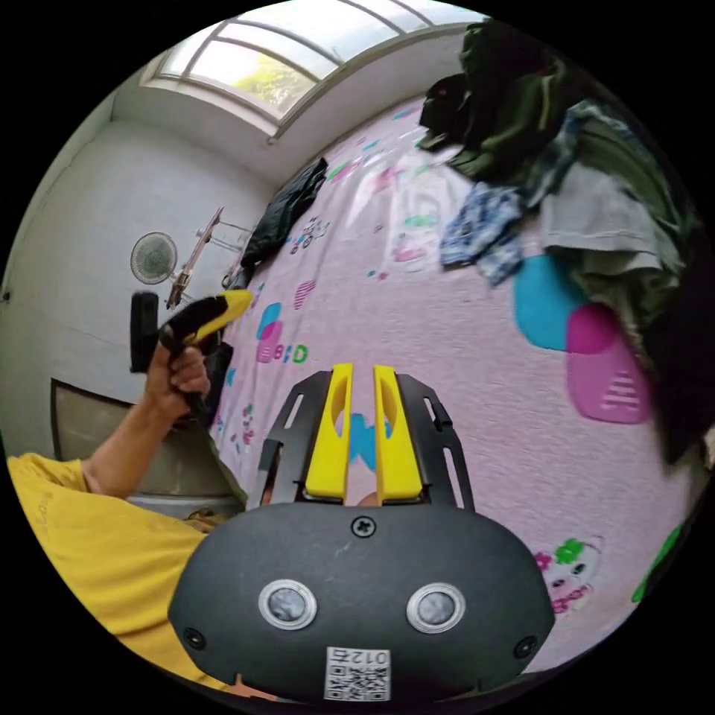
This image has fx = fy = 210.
Q: Camera distance of pixel <302, 512>? Roughly is fine. Say it as you would aloud.
A: forty-six millimetres
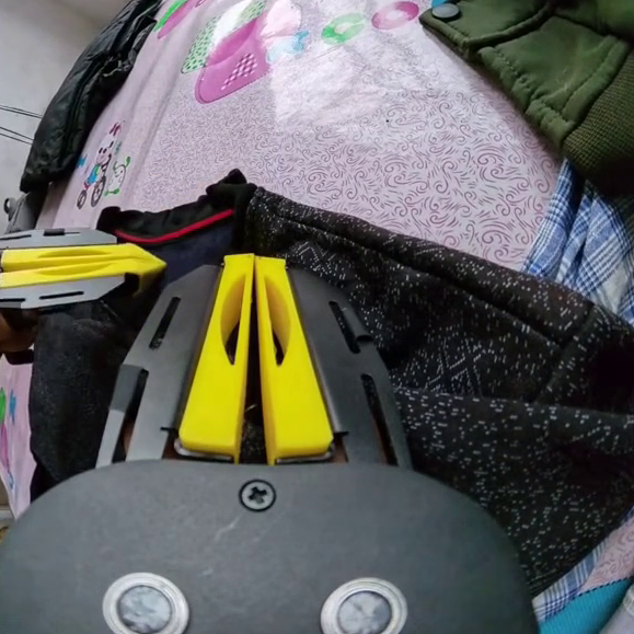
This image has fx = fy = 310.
Q: Camera distance of pixel <407, 223>? Roughly is fine. Say it as you would aloud.
A: one hundred thirty-seven millimetres
